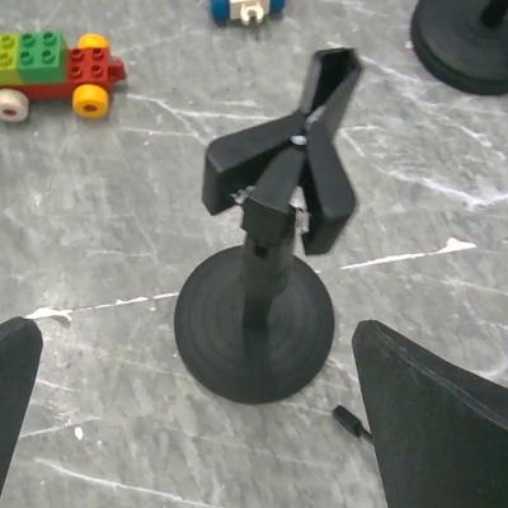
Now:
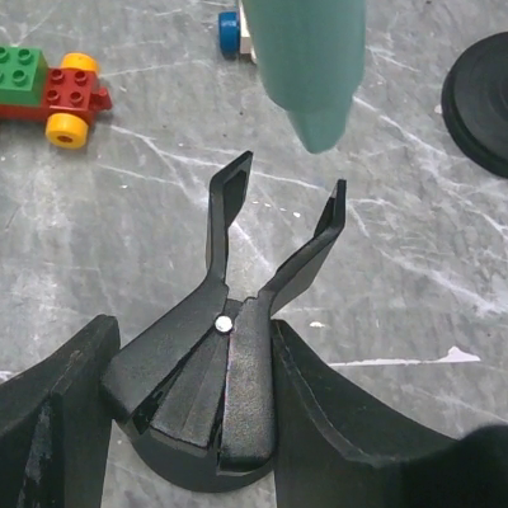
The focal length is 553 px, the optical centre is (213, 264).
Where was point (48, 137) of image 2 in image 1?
[75, 109]
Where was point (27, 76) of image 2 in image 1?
[53, 55]
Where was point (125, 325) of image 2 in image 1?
[165, 257]
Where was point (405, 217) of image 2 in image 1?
[394, 137]
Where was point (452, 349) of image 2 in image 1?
[450, 240]
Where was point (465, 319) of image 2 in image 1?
[457, 214]
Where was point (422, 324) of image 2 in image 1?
[421, 223]
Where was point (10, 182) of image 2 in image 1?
[46, 152]
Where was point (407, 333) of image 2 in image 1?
[409, 232]
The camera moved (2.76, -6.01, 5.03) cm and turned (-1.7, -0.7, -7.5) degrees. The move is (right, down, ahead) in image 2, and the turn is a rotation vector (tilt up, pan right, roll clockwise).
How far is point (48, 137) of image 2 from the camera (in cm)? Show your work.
Match in image 1: (75, 109)
Lens distortion: small
Corrected for the turn = (75, 109) rotated by (1.7, 0.7, 7.5) degrees = (103, 75)
Disparity in y = 75 - 137 = -62 px
Pixels from centre = 75 - 264 = -189 px
Depth = (focal length * move down - pixels from centre * move ahead) / disparity = (553 * (-6.01) - (-189) * 5.03) / (-62) = (-3323.53 - (-950.67)) / (-62) = -2372.86 / (-62) = 38.3 cm
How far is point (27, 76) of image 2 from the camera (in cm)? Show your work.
Match in image 1: (53, 55)
Lens distortion: small
Corrected for the turn = (53, 55) rotated by (1.7, 0.7, 7.5) degrees = (88, 18)
Disparity in x = 88 - 27 = 61 px
Pixels from centre = 88 - 213 = -125 px
Depth = (focal length * move right - pixels from centre * move ahead) / disparity = (553 * 2.76 - (-125) * 5.03) / 61 = (1526.28 - (-628.75)) / 61 = 2155.03 / 61 = 35.3 cm
